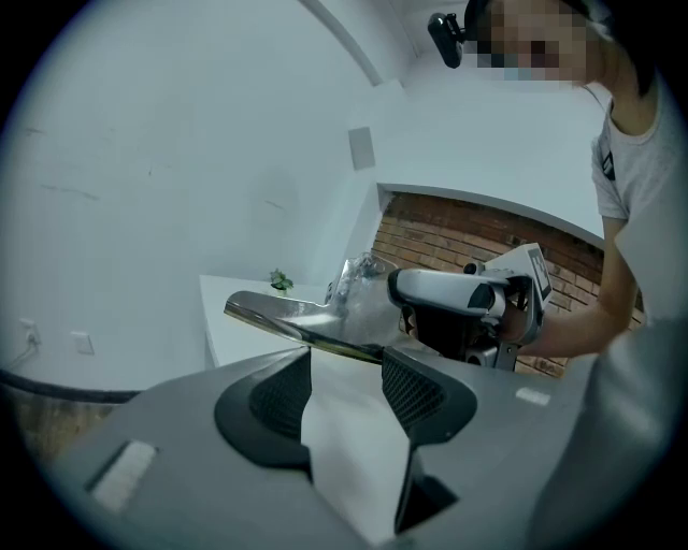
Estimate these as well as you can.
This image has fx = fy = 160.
Of pixel (474, 359) and pixel (427, 236), the one farther from the camera is pixel (427, 236).
The camera is separated from pixel (353, 150) by 77.1 cm.
In this image, the depth of pixel (357, 173) is roughly 82.7 cm.
Seen from the camera, pixel (199, 268) lies at a depth of 46.2 cm.
